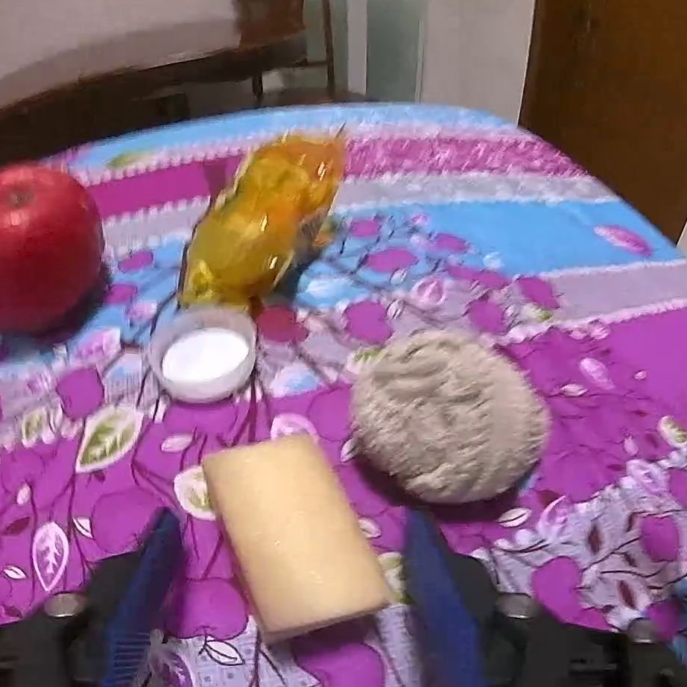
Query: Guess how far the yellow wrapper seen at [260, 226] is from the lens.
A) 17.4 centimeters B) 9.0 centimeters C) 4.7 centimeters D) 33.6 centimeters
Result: A
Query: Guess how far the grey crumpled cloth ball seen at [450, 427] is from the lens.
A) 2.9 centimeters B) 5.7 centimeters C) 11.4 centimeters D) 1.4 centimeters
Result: C
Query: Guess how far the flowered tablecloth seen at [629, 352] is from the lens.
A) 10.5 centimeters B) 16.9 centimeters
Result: B
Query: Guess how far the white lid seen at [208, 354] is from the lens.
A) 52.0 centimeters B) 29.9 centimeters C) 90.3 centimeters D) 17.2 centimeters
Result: D
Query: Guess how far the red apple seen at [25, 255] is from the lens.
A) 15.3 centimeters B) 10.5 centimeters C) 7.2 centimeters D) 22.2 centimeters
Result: A
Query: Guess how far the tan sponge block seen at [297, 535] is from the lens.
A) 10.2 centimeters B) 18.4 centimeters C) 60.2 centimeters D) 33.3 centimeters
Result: A
